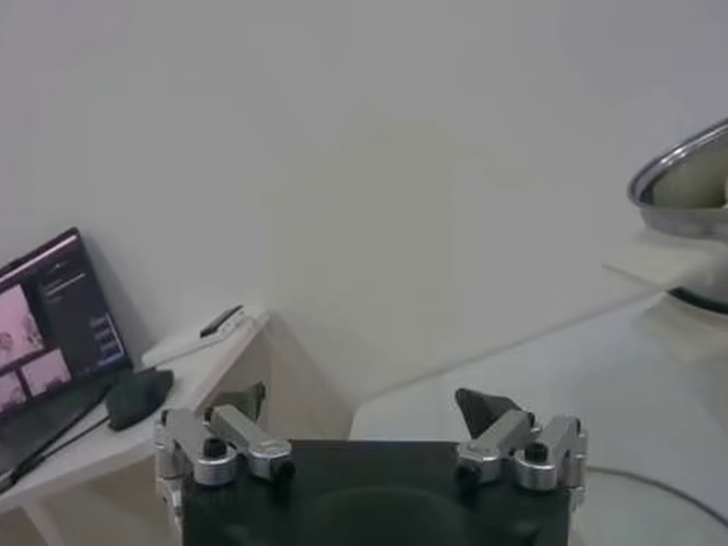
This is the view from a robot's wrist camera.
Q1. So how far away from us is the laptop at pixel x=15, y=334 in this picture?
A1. 81.3 cm, roughly.

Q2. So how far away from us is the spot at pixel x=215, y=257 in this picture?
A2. 75.2 cm, roughly.

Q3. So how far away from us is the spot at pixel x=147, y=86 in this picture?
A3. 69.8 cm, roughly.

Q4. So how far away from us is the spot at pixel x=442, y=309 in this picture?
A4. 72.4 cm, roughly.

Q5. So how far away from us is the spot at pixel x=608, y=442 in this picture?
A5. 47.3 cm, roughly.

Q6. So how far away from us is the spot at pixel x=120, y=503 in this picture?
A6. 89.9 cm, roughly.

